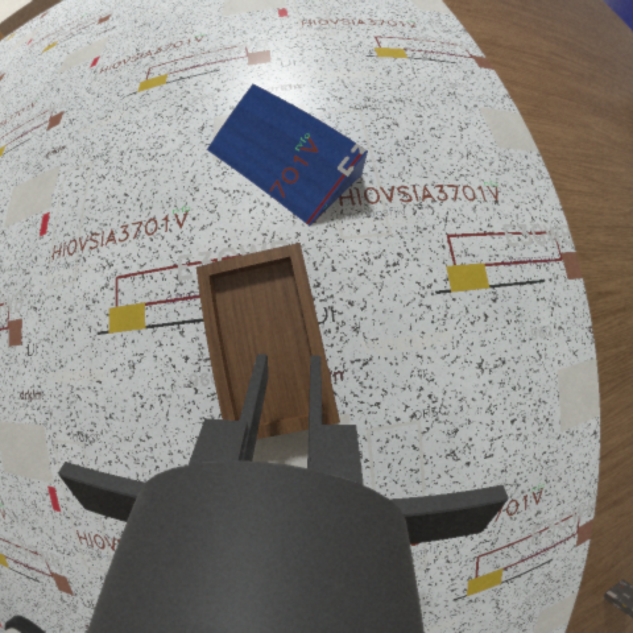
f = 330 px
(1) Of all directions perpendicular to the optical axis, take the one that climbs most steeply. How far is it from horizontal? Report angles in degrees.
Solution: 9
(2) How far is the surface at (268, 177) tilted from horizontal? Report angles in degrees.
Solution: 27
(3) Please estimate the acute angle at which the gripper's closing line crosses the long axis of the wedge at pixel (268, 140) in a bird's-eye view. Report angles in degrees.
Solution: 40
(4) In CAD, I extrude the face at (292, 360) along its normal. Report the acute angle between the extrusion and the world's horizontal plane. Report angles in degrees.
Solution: 90
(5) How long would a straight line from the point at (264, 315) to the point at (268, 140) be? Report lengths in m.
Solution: 0.11
